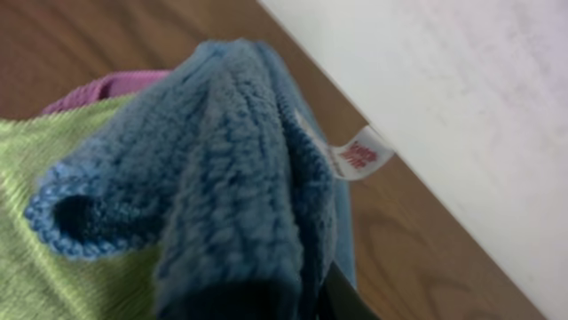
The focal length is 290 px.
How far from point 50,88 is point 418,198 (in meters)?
0.354

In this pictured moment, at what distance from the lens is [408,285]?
30.3 cm

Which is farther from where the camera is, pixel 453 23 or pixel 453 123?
pixel 453 123

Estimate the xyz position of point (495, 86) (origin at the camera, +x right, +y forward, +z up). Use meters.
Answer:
(0.186, 0.253, 0.066)

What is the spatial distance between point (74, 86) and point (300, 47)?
0.621 ft

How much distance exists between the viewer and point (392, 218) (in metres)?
0.310

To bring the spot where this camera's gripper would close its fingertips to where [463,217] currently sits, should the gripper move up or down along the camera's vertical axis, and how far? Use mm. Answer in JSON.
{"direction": "down", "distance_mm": 43}

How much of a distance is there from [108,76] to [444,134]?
309 millimetres

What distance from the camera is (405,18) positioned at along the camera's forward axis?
243 mm

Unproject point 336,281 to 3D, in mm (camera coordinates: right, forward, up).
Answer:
(12, 69, -29)

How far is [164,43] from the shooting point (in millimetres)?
205

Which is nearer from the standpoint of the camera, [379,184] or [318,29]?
[318,29]

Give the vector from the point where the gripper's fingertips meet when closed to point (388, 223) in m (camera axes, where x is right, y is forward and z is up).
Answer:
(0.109, 0.209, -0.033)

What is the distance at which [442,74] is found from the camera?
0.264 meters

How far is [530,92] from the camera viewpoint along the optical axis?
0.805ft

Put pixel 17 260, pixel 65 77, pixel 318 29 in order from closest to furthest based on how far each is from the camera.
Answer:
pixel 17 260 → pixel 65 77 → pixel 318 29

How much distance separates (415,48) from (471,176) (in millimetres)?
174

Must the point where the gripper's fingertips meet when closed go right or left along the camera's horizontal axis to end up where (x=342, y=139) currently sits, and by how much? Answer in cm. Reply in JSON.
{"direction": "right", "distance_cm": 5.7}

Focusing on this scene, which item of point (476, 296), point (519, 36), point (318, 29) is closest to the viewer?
point (519, 36)

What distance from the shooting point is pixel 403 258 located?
307 millimetres

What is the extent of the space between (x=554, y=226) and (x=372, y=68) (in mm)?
295

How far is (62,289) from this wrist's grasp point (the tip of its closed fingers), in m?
0.118

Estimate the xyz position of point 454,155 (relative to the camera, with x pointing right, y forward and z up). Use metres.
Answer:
(0.189, 0.322, 0.007)

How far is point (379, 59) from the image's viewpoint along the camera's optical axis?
0.275 metres

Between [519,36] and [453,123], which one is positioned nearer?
[519,36]

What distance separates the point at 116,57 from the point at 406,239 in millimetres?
314

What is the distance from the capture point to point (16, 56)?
6.26 inches
